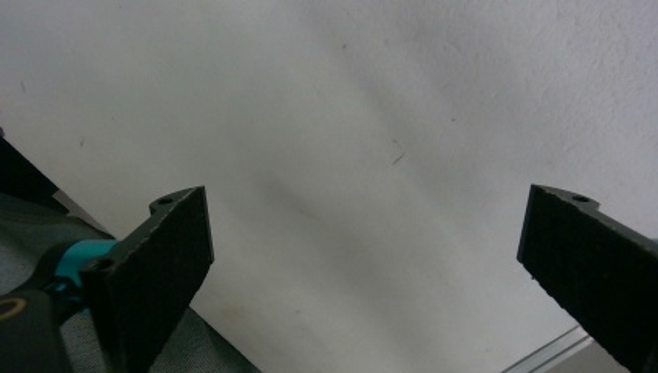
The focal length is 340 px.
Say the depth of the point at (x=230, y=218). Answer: 12.1 cm
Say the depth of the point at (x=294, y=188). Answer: 11.9 cm
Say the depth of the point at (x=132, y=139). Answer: 11.3 cm
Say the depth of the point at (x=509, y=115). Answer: 11.6 cm
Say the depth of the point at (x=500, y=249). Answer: 12.8 cm
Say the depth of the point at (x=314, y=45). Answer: 10.8 cm
